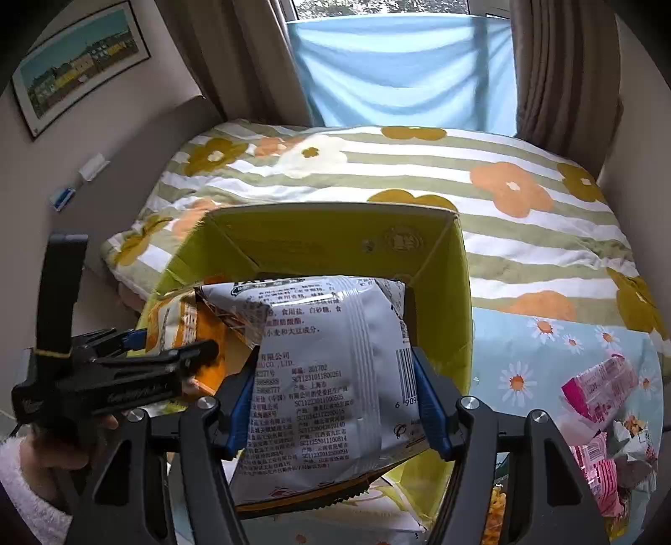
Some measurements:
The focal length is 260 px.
Query: distance camera the silver bag at (331, 368)
Use a full sentence.
Result: Looking through the camera, the silver bag at (331, 368) is about 3 inches away.
Query: Am I right that the quilt at (420, 167) is closer to the camera than point (287, 129), or not? (yes/no)
Result: yes
Query: So how much further back is the daisy-print cloth at (545, 336) than point (342, 451), then? Use a full sentence.
Result: Measured from the camera, the daisy-print cloth at (545, 336) sits behind point (342, 451) by 6 inches.
Query: How far from the camera would you say point (122, 222) is? Tell me briefly.
Result: The scene depth at point (122, 222) is 31 inches.
Query: Work out how far the quilt at (420, 167) is from the silver bag at (331, 368). Use a full sentence.
Result: Going straight from the quilt at (420, 167) to the silver bag at (331, 368) covers 32 inches.
Query: Is point (345, 455) nearer the camera than point (126, 290), or is it the reverse? Use a full sentence.
Result: Of point (345, 455) and point (126, 290), the lower depth value goes to point (345, 455).
Query: Looking at this photo, is point (125, 252) or point (460, 375) farther from where the picture was taken? Use a full sentence.
Result: Checking point (125, 252) against point (460, 375), the farther from the camera turns out to be point (125, 252).
